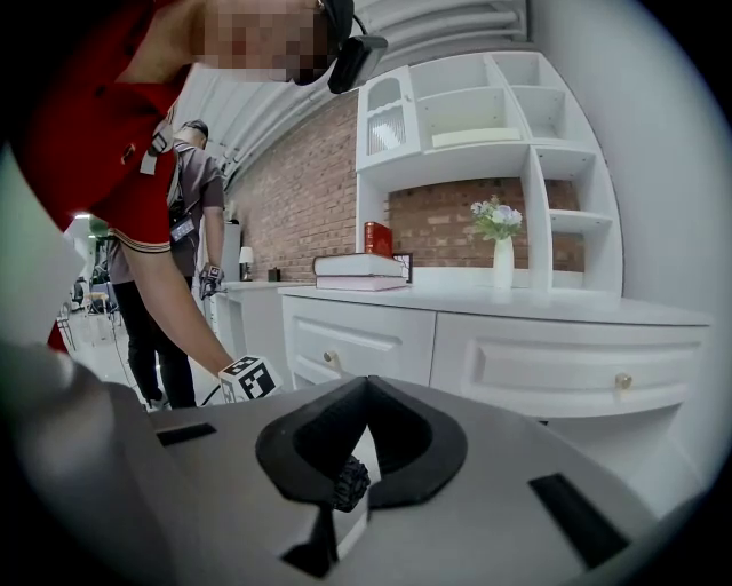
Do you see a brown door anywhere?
no
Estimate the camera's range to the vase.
~51.9 centimetres
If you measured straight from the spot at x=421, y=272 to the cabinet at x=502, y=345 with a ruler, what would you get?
~65.9 centimetres
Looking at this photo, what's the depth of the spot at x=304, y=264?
~139.4 centimetres
